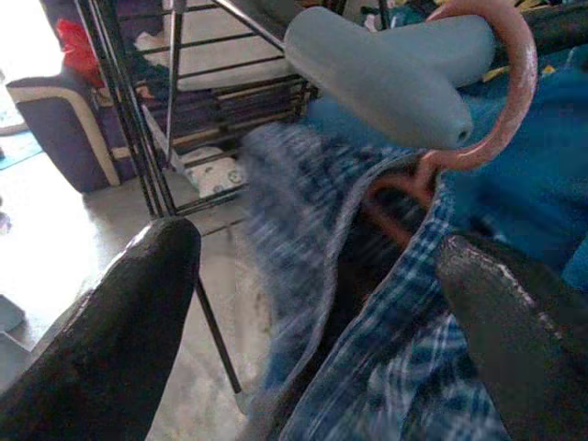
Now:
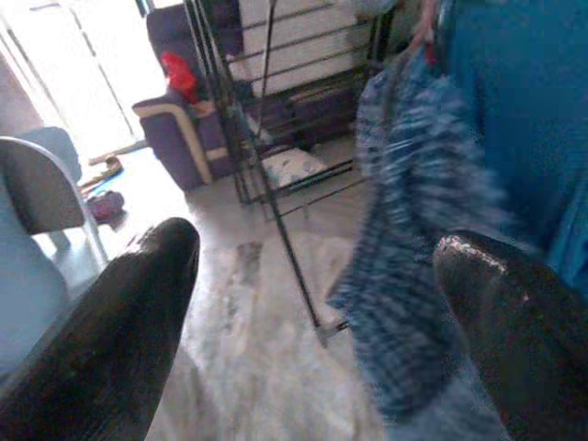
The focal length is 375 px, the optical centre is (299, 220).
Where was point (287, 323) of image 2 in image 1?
[200, 379]
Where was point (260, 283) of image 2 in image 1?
hidden
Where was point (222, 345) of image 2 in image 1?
hidden
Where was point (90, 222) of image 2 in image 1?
out of view
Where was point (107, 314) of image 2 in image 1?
on the gripper
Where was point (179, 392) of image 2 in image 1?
out of view
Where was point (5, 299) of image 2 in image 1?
out of view
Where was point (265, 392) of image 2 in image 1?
out of view
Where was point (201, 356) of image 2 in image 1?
hidden
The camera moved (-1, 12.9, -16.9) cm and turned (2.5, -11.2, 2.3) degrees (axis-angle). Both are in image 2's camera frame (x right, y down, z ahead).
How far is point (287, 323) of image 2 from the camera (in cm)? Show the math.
Match in image 1: (200, 379)
Lens distortion: small
Without the rotation = (200, 379) rotated by (-2.5, 11.2, -2.3) degrees = (281, 396)
Shift in y = 396 − 323 = 73 px
Pixels from centre = 396 − 220 = 176 px
Depth = (focal length × move down − pixels from centre × move ahead) / shift = (375 × 12.9 − 176 × (-16.9)) / 73 = (4837.5 − (-2974.4)) / 73 = 7811.9 / 73 = 107.0 cm
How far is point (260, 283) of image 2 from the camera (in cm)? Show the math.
Match in image 1: hidden, so can't triangulate
Estimated depth ≈ 121.1 cm
